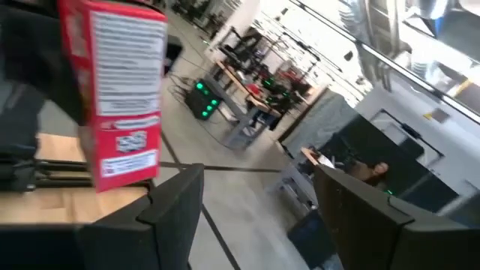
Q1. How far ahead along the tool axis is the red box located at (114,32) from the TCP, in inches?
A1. 1.5 inches

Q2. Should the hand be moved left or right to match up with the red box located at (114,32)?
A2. left

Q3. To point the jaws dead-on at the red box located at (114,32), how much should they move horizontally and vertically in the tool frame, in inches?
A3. left 3.0 inches, then up 2.4 inches

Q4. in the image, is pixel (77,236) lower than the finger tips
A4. yes

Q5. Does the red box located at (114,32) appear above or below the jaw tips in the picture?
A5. above

